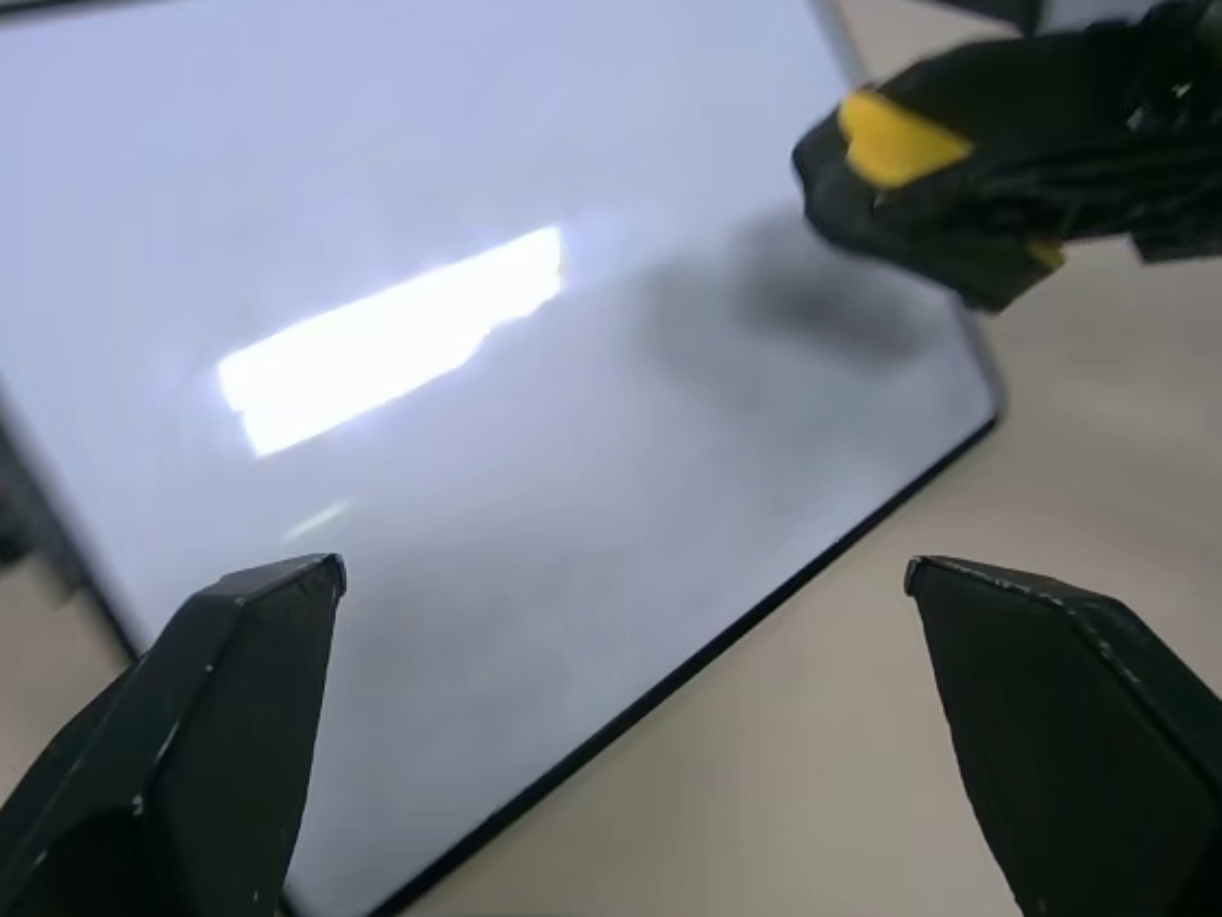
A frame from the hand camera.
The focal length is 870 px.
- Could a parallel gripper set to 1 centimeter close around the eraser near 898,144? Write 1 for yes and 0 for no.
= 0
